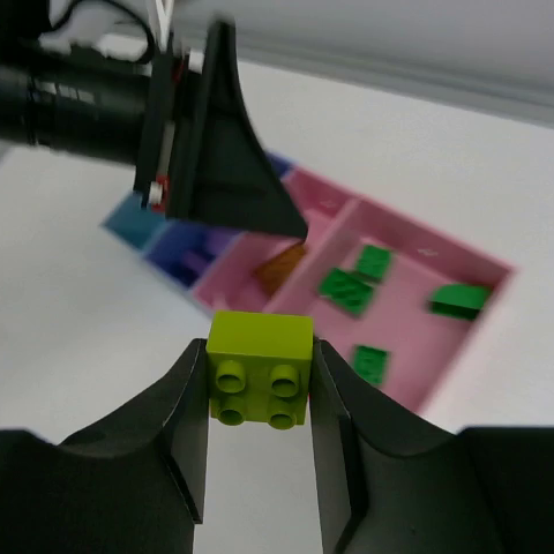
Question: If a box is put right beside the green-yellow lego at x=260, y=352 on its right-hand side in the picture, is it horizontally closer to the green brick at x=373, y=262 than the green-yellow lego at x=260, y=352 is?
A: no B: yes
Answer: B

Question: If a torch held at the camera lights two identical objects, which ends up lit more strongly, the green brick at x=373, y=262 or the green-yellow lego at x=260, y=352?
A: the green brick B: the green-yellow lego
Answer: B

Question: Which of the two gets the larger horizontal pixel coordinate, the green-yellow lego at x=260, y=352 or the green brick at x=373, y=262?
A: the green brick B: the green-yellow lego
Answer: A

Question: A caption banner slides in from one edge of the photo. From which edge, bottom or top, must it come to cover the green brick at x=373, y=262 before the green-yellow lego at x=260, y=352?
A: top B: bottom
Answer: A

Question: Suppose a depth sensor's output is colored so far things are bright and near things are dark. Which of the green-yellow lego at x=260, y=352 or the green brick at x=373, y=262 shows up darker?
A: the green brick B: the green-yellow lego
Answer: B

